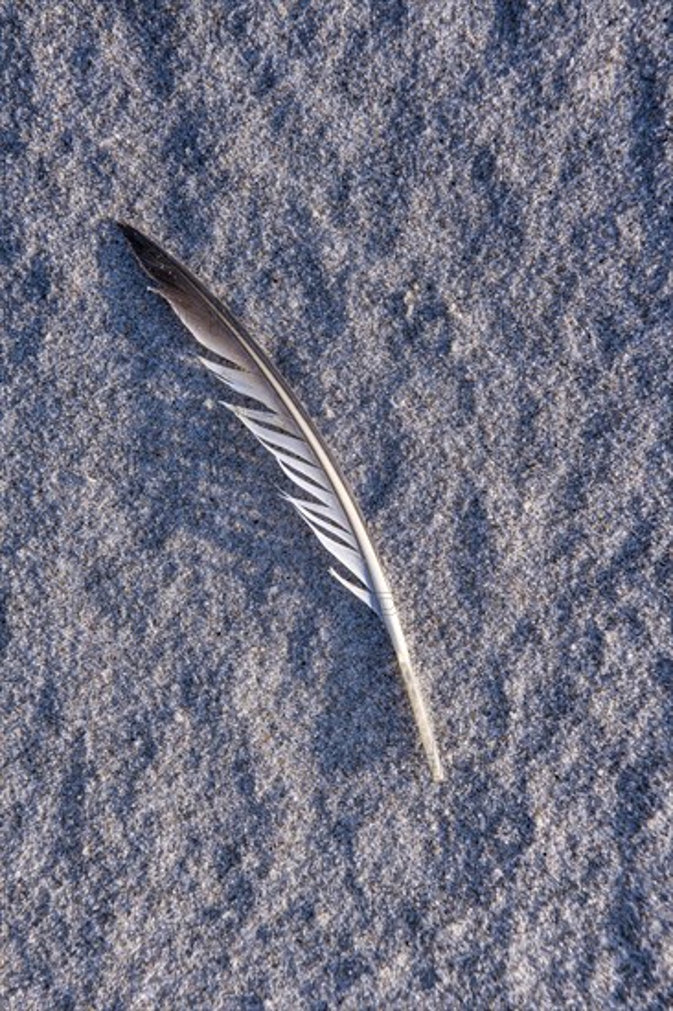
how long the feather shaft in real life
145 mm

